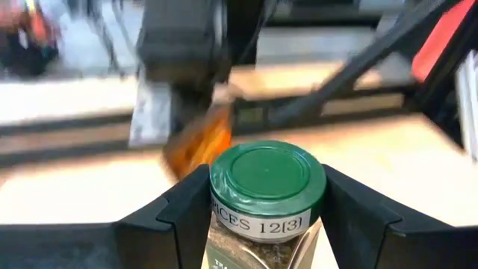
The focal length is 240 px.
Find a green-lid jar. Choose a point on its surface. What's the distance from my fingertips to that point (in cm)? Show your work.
Where the fingertips would meet: at (263, 179), depth ≈ 11.0 cm
Green-lid jar: at (269, 180), depth ≈ 8.4 cm
Forward = object depth - fingertip depth = 8.4 - 11.0 = -2.6 cm
Right of the fingertips ≈ 0.0 cm
Down from the fingertips ≈ -0.4 cm
Total distance = √(forward² + right² + down²) = √((-2.6)² + 0.0² + (-0.4)²) = 2.6 cm
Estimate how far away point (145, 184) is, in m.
0.28
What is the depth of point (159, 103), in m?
0.35
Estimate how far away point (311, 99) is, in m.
0.32
